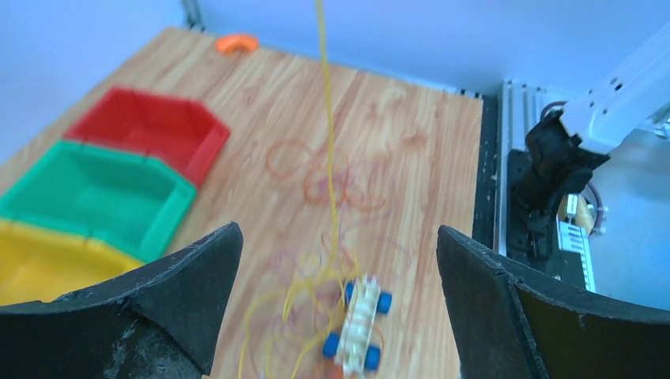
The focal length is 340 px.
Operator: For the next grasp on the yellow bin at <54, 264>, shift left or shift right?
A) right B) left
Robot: B
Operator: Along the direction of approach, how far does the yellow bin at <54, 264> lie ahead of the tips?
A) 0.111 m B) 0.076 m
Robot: A
